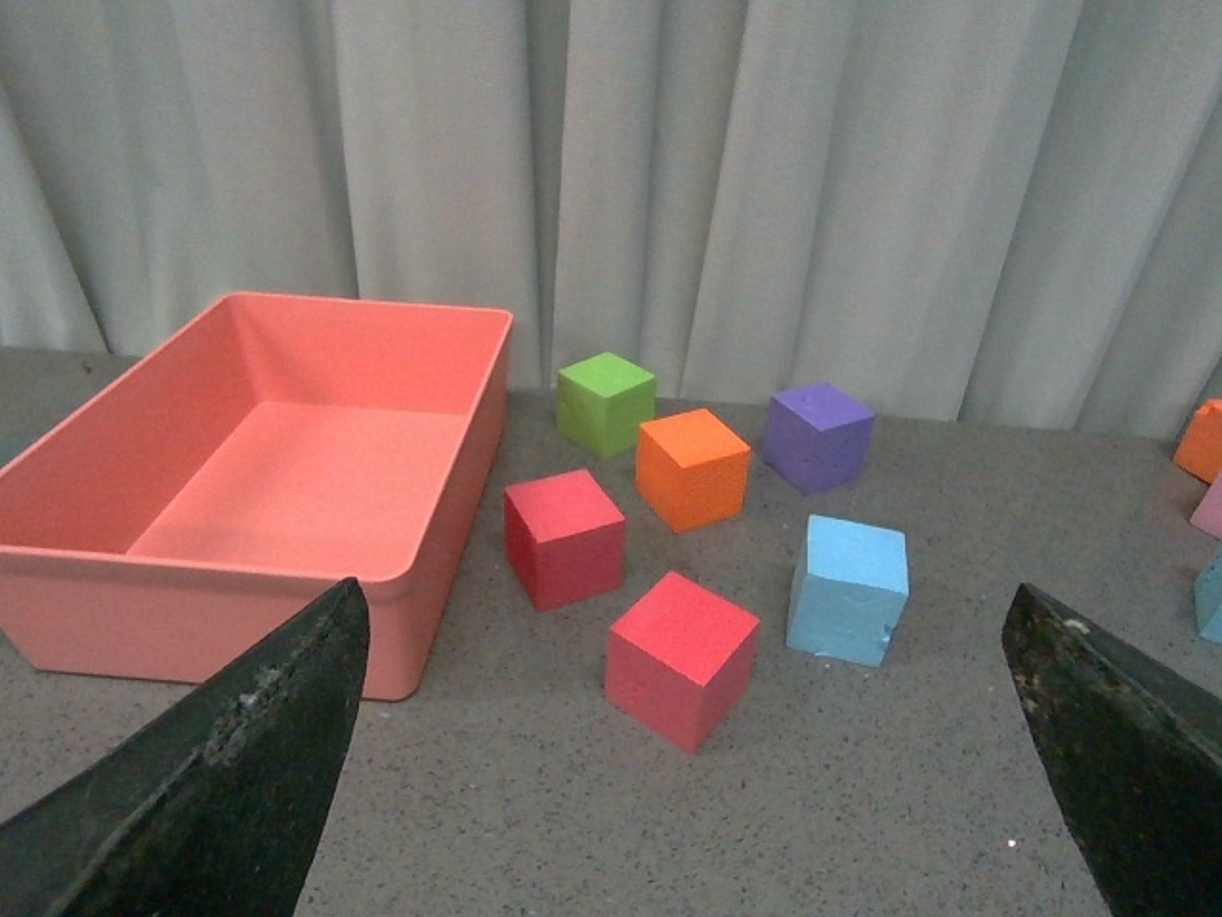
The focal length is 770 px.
Query: how wide would u say the purple cube is
A. 373 millimeters
B. 82 millimeters
C. 175 millimeters
D. 797 millimeters
Result: B
Query: Is it the purple cube or the block at column 680, row 650 that's closer to the camera?
A. the block
B. the purple cube
Result: A
Query: How wide must the gripper open to fit around the block at column 680, row 650?
A. 79 millimeters
B. 36 millimeters
Result: A
